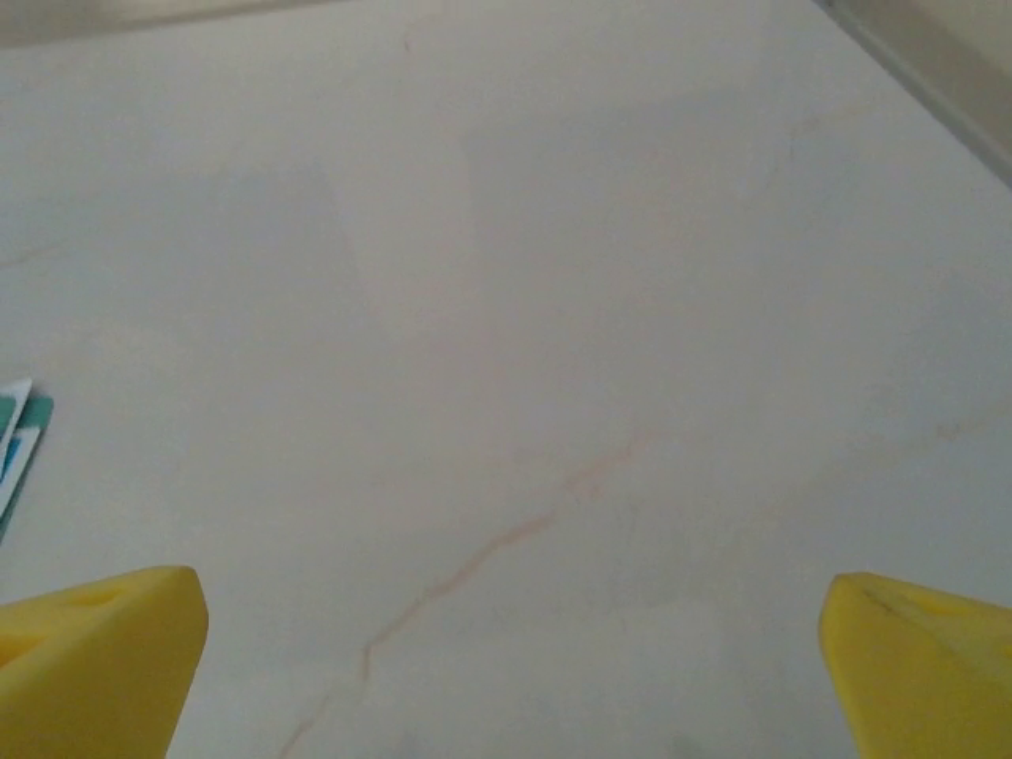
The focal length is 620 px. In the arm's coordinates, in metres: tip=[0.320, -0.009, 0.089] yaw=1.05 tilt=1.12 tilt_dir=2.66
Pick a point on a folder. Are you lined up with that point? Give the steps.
Folder: pixel (35, 415)
Where the gripper would land, going straight down: (530, 699)
Error right in the picture ≈ -0.176 m
Error up in the picture ≈ 0.092 m
Picture right, in the arm's axes = (cos(yaw), sin(yaw)) = (cos(1.05), sin(1.05)) = (0.498, 0.867)
Picture up, in the arm's axes = (-sin(yaw), cos(yaw)) = (-0.867, 0.498)
Move = error right × picture right + error up × picture up = -0.176 × (0.498, 0.867) + 0.092 × (-0.867, 0.498) = (-0.167, -0.107) m
Target = tip + move = (0.320, -0.009) + (-0.167, -0.107) = (0.153, -0.116) m
Length of the move = √((-0.167)² + (-0.107)²) = 0.198 m
Lined up (within 0.02 m)? 0.198 ≥ 0.02, so no
